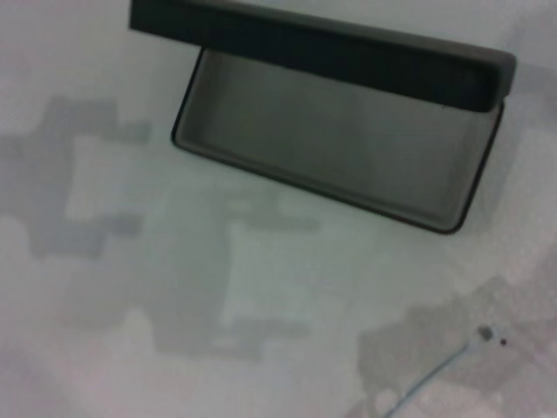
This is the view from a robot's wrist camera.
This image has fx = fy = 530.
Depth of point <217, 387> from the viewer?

Looks like 27.2 cm.

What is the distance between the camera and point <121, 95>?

I'd say 32.2 cm.

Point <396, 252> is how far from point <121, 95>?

Close to 19.1 cm.

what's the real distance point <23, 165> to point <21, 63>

About 7.5 cm apart.

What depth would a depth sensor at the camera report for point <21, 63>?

Roughly 36.5 cm from the viewpoint.

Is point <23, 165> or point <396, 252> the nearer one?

The closer one is point <396, 252>.

